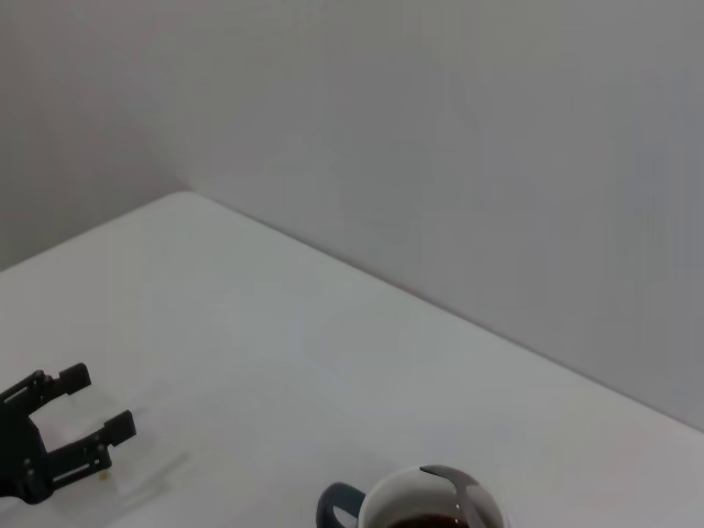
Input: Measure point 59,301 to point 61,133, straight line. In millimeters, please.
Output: 413
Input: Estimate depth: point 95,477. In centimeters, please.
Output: 49.0
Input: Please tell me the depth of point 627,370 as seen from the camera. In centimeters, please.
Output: 51.7
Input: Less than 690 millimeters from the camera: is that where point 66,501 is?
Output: Yes
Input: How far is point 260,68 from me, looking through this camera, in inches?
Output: 24.0
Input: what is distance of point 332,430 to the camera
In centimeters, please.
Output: 51.4
